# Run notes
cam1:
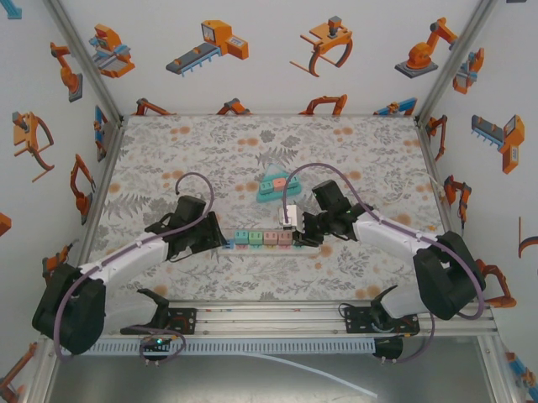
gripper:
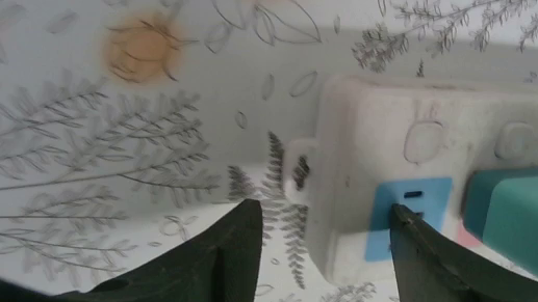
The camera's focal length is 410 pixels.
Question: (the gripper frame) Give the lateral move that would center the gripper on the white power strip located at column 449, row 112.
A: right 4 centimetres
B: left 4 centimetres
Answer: A

